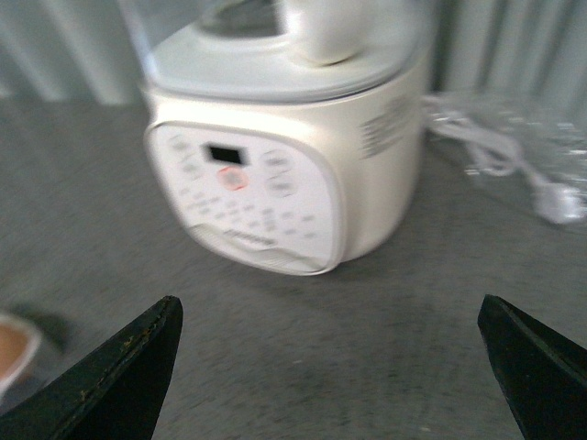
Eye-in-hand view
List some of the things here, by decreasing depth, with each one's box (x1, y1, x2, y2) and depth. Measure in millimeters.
white power cord: [423, 95, 587, 225]; 383 mm
clear plastic bag: [424, 93, 587, 233]; 365 mm
white rice cooker: [119, 0, 432, 275]; 207 mm
white cup: [278, 0, 375, 65]; 197 mm

